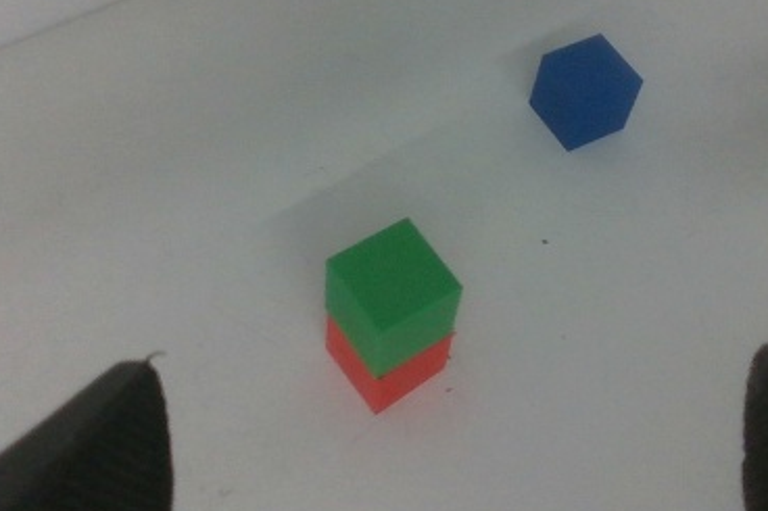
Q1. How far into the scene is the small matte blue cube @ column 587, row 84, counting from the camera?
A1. 0.621 meters

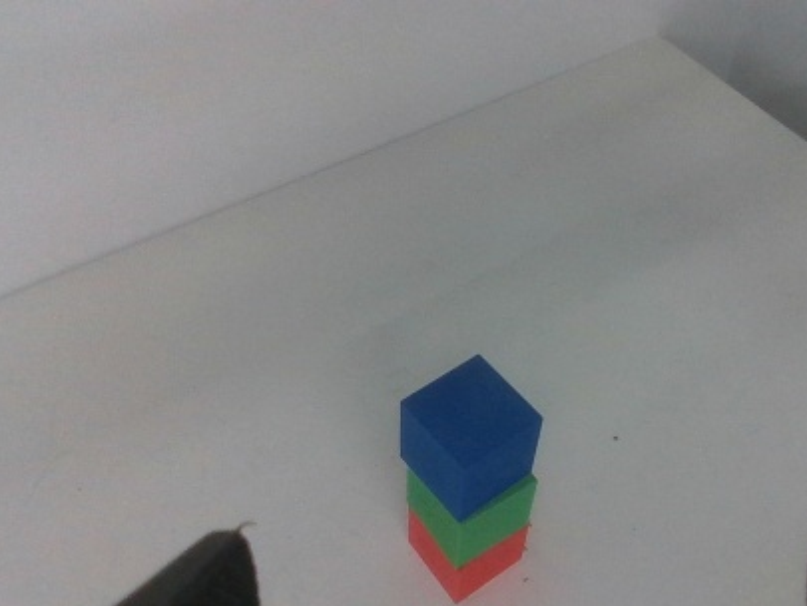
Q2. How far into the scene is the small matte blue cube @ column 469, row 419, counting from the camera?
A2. 0.423 meters

